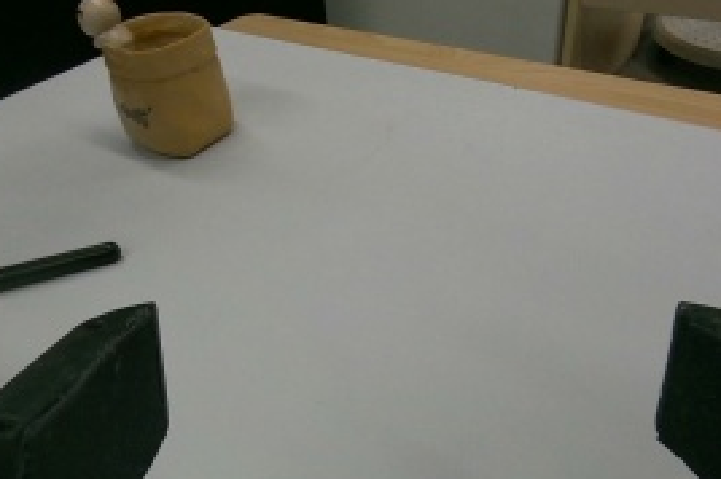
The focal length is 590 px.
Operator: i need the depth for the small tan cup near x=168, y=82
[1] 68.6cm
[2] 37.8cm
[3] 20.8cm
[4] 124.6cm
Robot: [2] 37.8cm
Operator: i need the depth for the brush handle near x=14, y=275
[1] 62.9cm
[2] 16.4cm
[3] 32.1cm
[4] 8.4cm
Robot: [3] 32.1cm
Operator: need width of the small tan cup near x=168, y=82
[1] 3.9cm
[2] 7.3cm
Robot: [2] 7.3cm
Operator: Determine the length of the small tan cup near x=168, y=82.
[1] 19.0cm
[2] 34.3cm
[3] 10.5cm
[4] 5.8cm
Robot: [3] 10.5cm
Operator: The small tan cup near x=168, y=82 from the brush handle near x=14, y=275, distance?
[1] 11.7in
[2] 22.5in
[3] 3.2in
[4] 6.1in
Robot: [4] 6.1in
